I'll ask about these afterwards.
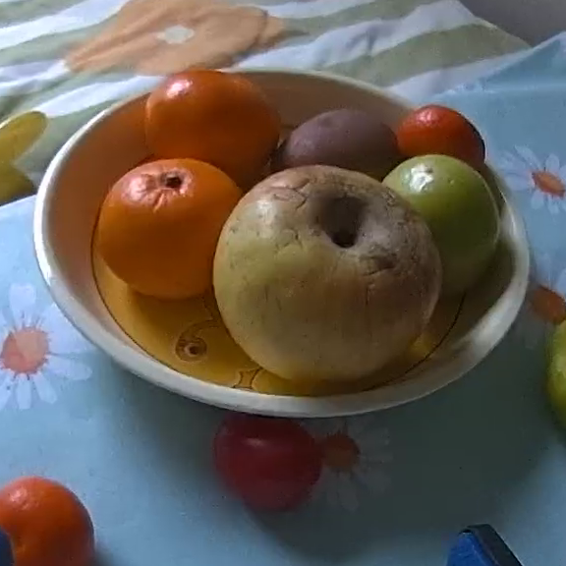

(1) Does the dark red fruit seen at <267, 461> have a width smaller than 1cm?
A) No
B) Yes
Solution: A
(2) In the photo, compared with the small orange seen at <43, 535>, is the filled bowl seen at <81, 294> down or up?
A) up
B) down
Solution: A
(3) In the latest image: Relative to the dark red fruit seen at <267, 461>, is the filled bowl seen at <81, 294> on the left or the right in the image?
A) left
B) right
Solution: A
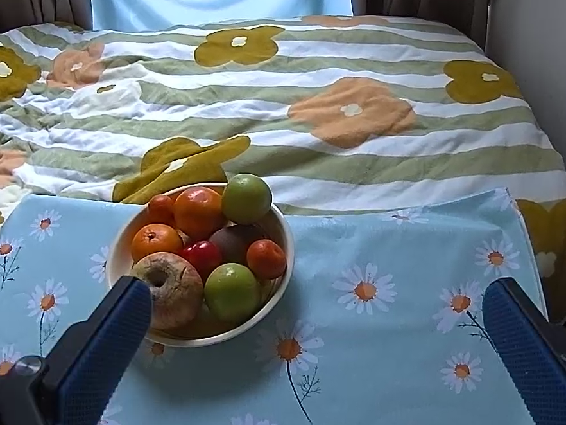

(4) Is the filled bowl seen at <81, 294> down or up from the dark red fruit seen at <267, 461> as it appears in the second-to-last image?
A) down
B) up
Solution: B
